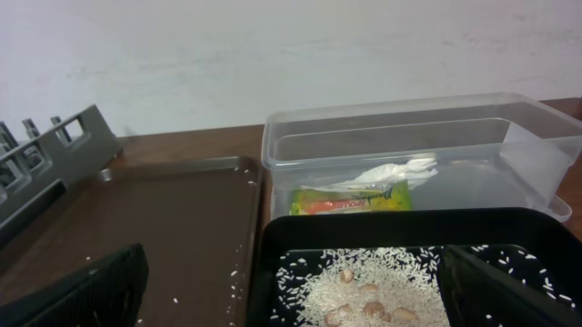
Please say whether the black tray at (516, 230) lies to the right of the robot's hand. Reply YES or NO.
YES
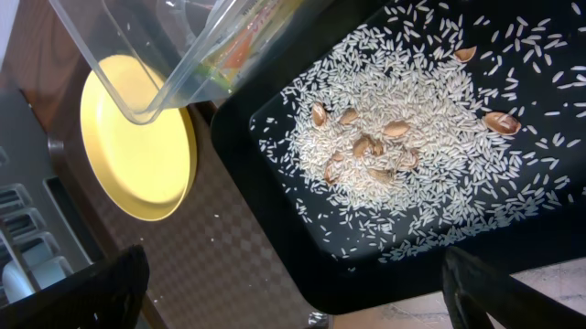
Please say whether the black tray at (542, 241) lies to the right of the robot's hand. Reply YES or NO.
YES
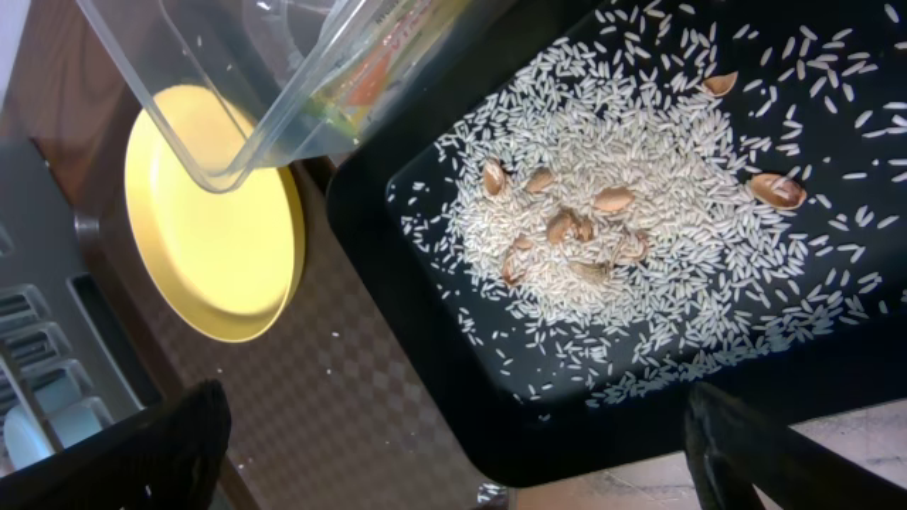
Please say whether the black tray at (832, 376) lies to the right of the robot's hand. Reply YES or NO.
YES
